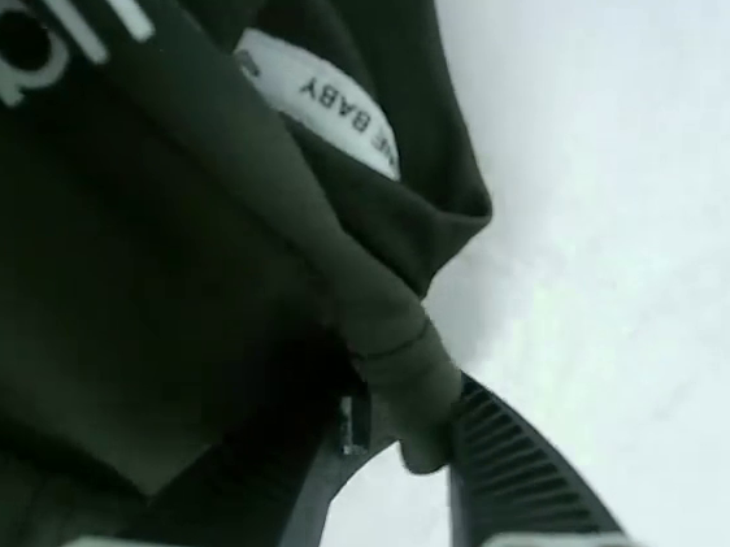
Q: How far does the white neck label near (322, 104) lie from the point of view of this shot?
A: ~9.0 centimetres
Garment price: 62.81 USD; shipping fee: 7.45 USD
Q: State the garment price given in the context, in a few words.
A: 62.81 USD
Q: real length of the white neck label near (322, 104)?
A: ~2.8 centimetres
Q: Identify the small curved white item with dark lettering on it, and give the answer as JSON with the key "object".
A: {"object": "label"}
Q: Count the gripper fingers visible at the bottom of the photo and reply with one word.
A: Two
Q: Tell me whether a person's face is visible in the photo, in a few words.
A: No, there's no face.
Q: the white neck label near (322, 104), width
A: ~1.0 centimetres
